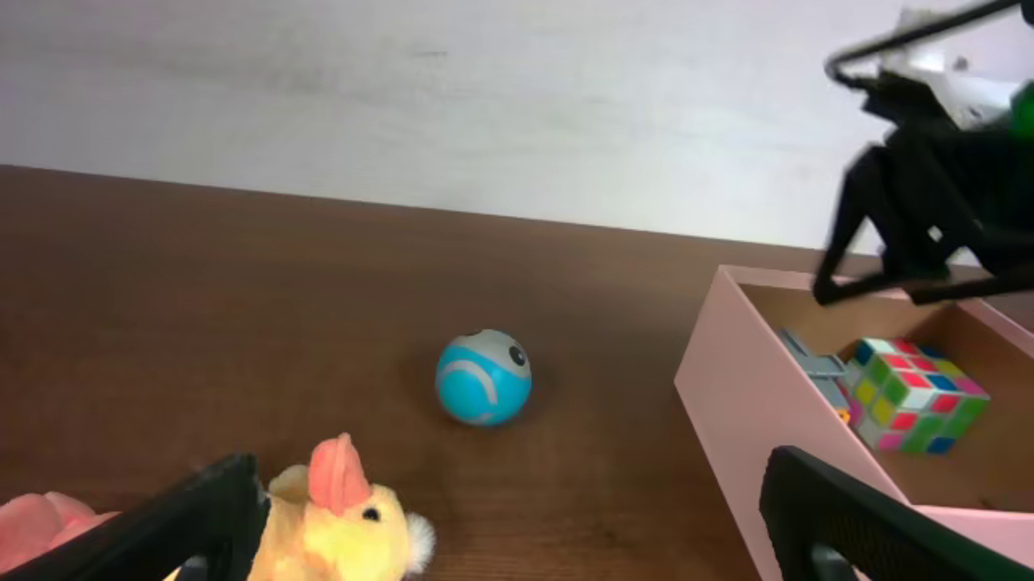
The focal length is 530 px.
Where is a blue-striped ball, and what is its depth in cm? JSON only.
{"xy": [482, 380], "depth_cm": 29.7}
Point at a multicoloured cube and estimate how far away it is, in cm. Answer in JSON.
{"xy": [916, 401], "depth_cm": 33.6}
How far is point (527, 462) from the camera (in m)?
0.309
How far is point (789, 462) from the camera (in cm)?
8.8
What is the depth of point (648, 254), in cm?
59.1
